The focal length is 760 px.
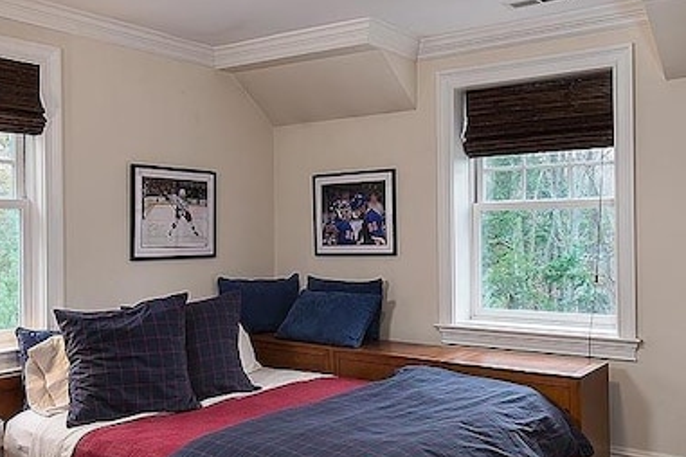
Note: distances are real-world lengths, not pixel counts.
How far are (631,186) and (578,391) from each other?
110 cm

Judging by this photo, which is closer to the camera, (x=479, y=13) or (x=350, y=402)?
(x=350, y=402)

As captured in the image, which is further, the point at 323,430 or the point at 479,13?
the point at 479,13

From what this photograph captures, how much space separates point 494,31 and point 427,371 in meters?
1.92

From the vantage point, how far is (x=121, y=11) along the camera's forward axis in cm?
397

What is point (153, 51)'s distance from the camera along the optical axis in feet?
14.4

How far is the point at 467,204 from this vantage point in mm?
4560

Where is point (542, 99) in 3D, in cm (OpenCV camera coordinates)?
(111, -71, 421)

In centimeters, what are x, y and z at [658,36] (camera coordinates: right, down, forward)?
(148, -90, 356)

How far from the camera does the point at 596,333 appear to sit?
4.00 m

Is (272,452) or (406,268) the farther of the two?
(406,268)

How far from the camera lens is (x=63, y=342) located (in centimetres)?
357

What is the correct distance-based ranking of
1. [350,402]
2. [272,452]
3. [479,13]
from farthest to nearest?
[479,13], [350,402], [272,452]

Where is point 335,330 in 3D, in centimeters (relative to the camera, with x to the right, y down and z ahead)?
(-4, 59, 438)

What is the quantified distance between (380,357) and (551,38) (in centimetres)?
196

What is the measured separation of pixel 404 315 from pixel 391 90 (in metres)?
1.37

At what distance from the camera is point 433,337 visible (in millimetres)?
4539

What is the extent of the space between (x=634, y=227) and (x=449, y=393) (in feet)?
4.44

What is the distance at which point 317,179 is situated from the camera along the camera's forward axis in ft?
16.6

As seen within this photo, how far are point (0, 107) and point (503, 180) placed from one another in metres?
2.72

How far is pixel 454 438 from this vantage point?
2.77m

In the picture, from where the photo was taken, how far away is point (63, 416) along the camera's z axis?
11.0 feet

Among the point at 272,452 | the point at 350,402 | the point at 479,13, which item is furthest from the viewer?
the point at 479,13
